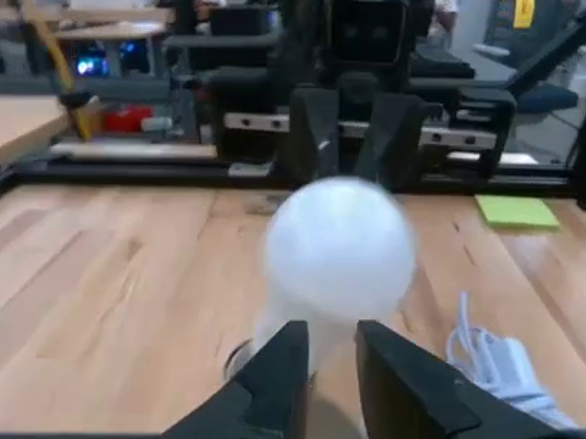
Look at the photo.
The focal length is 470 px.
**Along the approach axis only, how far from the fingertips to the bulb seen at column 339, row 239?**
The bulb seen at column 339, row 239 is 6.0 cm ahead.

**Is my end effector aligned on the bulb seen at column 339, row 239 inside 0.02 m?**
Yes.

